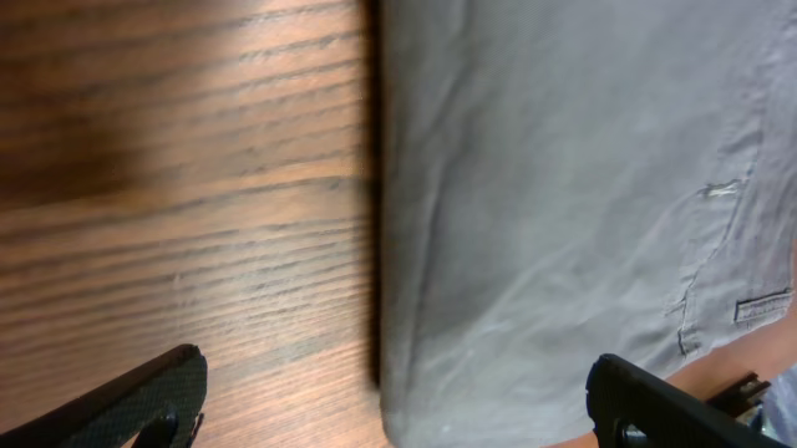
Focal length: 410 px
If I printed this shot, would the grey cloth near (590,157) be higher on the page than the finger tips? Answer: yes
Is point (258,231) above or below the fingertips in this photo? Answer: above
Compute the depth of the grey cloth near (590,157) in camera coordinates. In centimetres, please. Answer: 17.8 cm
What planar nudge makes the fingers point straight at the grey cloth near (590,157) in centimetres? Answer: 8.5 cm right and 2.1 cm up
